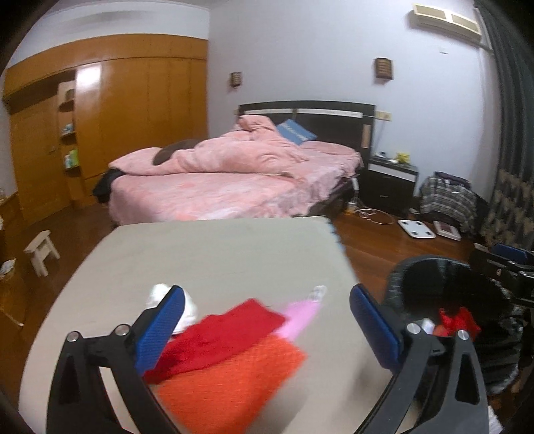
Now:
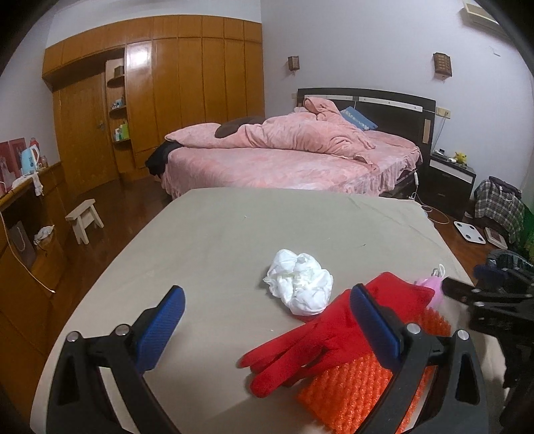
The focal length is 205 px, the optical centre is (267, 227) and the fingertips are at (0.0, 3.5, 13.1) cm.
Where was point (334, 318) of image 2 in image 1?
[187, 338]
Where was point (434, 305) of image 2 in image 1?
[292, 328]
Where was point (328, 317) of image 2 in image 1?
[182, 338]
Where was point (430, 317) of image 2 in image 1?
[273, 343]
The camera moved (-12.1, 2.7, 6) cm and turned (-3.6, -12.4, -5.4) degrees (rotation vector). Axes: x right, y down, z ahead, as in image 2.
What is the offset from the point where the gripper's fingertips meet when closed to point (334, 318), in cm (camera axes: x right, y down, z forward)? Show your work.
In image 1: (187, 338)
Lens distortion: too large to triangulate
Depth by eye ≈ 16.8 cm
Right of the camera ≈ 6.2 cm
Down from the camera ≈ 8.3 cm
From the fingertips = (right, down, depth) − fingertips = (6.2, 8.3, 16.8) − (0.0, 3.5, 13.1) = (6.2, 4.8, 3.7) cm
Between the fingers? no
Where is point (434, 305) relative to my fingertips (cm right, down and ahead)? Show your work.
In image 1: (292, 328)
Lens distortion: too large to triangulate
Depth by eye ≈ 16.4 cm
Right of the camera ≈ 19.3 cm
Down from the camera ≈ 9.0 cm
From the fingertips = (right, down, depth) − fingertips = (19.3, 9.0, 16.4) − (0.0, 3.5, 13.1) = (19.3, 5.5, 3.3) cm
Between the fingers? no
